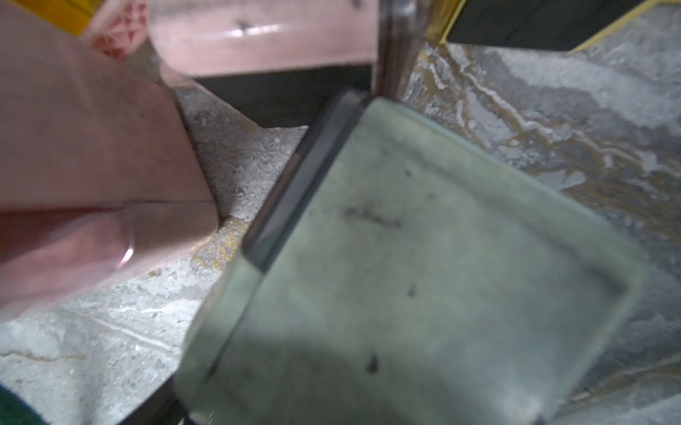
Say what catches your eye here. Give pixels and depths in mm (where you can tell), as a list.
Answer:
- pale green sharpener (424, 276)
- pink sharpener (92, 166): 61 mm

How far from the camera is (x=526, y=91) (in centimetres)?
9.1

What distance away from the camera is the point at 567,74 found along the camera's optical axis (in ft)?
0.292

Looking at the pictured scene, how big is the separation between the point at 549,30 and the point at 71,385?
264 millimetres

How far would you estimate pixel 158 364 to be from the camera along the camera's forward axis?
12.1 cm

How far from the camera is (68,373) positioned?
12.9 cm

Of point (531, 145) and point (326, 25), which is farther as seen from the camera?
point (531, 145)

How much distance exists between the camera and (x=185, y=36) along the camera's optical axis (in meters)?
0.049

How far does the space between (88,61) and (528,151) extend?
15.1 cm

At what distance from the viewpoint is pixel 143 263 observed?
0.075 metres

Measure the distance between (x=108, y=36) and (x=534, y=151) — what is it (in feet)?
0.535

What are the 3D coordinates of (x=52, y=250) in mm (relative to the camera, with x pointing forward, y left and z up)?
(53, 63, -9)

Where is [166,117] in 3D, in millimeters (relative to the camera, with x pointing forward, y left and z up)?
(98, 69, 36)

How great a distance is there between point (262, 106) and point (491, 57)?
0.291 ft

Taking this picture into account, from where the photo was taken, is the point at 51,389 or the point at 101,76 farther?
the point at 51,389

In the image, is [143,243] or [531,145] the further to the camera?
[531,145]

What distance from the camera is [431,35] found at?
0.092 m

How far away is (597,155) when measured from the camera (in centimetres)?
8.9
